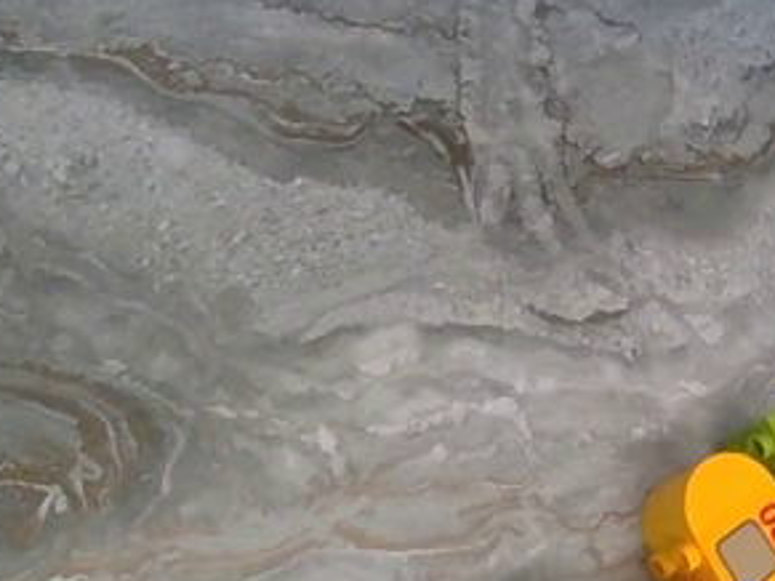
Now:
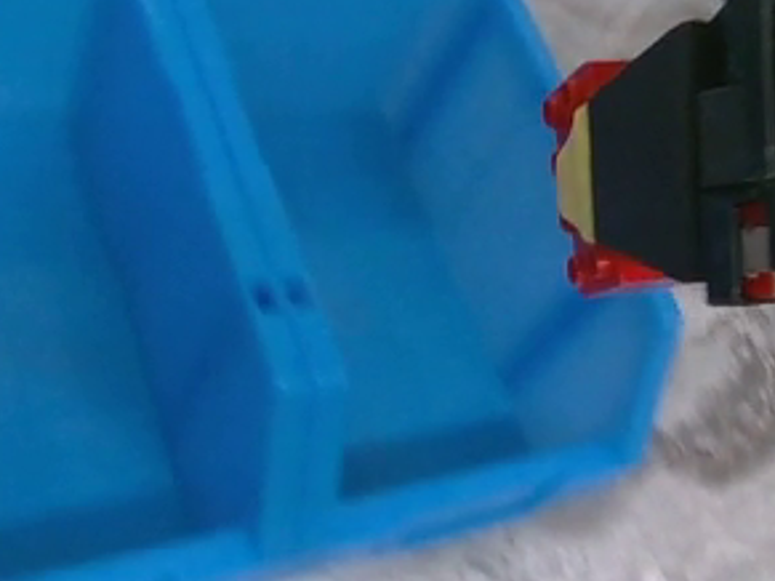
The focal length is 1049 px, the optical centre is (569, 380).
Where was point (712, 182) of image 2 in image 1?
out of view
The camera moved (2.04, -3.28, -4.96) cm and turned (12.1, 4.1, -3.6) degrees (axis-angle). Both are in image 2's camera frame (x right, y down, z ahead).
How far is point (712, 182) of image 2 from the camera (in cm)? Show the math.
Match in image 1: out of view, so can't triangulate
Depth by eye ≈ 21.3 cm
